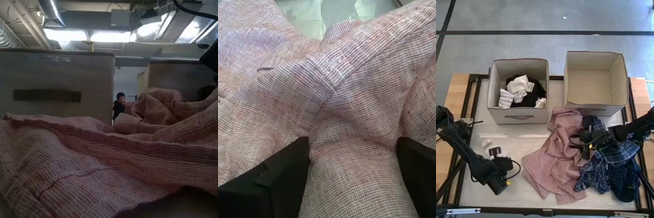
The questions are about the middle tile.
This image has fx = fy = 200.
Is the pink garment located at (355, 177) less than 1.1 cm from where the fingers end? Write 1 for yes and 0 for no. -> 0
